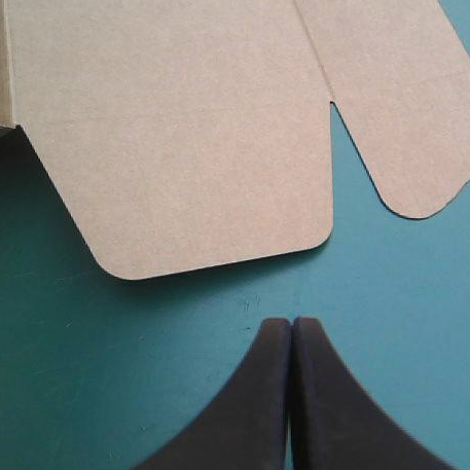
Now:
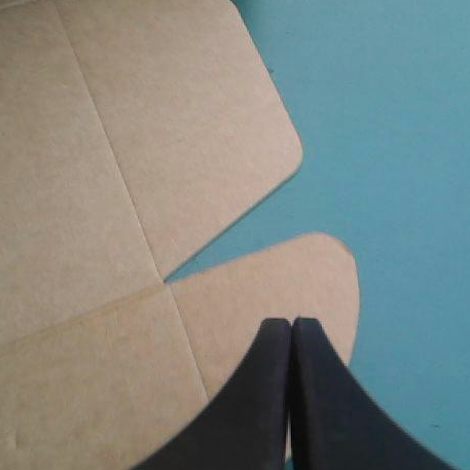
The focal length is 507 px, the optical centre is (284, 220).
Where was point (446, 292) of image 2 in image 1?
out of view
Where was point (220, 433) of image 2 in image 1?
on the gripper
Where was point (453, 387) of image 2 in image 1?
out of view
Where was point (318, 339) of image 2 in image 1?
on the gripper
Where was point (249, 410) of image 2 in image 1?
on the gripper
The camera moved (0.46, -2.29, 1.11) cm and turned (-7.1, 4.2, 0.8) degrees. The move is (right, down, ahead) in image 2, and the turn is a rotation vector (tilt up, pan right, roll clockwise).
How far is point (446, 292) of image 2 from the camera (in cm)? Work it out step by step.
Match in image 1: out of view, so can't triangulate
Depth by eye ≈ 26.8 cm
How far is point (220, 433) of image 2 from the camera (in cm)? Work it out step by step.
Match in image 1: it moves with the camera, so can't triangulate
Depth by eye ≈ 7.3 cm
